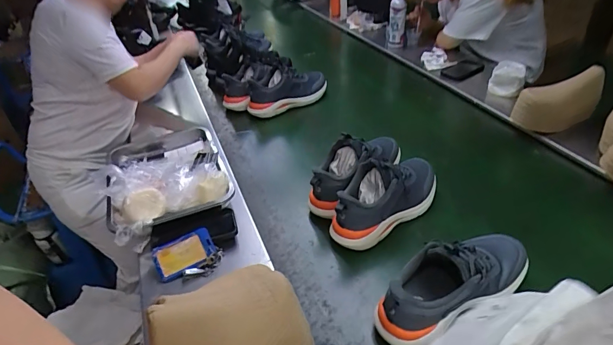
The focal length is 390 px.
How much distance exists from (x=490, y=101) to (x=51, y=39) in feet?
4.280

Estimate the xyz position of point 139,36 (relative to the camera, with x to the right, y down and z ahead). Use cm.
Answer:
(-97.0, -78.8, 226.8)

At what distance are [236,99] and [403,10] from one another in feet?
1.940

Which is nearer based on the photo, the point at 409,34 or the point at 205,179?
the point at 205,179

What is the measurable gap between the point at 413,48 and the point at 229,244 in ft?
3.380

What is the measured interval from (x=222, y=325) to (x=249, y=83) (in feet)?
3.586

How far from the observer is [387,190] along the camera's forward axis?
740mm

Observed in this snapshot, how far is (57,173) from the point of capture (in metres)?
1.162

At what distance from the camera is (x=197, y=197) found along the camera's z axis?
0.854m

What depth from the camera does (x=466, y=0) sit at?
3.579 feet

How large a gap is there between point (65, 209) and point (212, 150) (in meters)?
0.517

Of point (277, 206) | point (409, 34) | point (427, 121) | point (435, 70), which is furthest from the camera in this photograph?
point (409, 34)

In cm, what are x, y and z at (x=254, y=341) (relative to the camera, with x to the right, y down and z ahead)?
(-6.3, 20.3, 47.1)

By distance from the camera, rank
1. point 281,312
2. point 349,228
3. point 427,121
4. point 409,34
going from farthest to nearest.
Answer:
point 409,34, point 427,121, point 349,228, point 281,312

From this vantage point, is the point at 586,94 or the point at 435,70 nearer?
the point at 586,94

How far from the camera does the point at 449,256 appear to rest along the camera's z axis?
0.576 m

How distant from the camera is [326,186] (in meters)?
0.808

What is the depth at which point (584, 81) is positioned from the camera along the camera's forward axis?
903 mm

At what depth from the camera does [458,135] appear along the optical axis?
107.3 centimetres

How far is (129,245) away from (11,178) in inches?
49.69

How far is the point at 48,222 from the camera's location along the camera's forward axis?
4.464ft

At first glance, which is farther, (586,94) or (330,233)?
(586,94)

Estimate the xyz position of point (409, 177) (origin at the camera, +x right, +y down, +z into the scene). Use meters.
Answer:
(0.211, 0.009, 0.804)
